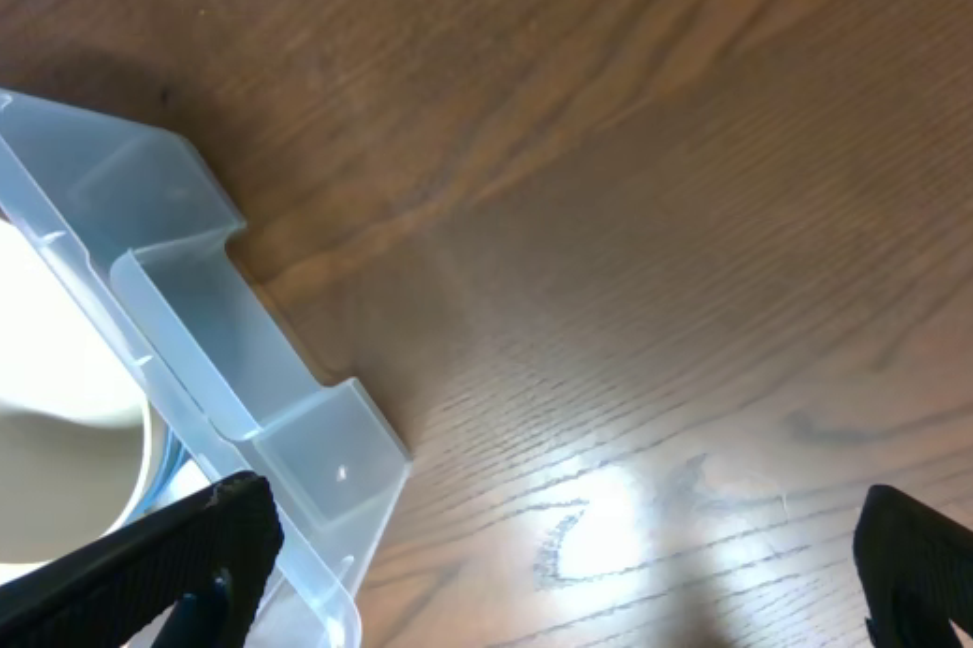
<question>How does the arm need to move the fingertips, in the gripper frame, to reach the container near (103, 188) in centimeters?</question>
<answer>left by 19.8, up by 1.1, forward by 18.5</answer>
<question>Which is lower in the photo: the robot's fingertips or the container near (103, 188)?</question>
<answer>the robot's fingertips</answer>
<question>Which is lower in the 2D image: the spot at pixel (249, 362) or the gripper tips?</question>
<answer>the gripper tips</answer>
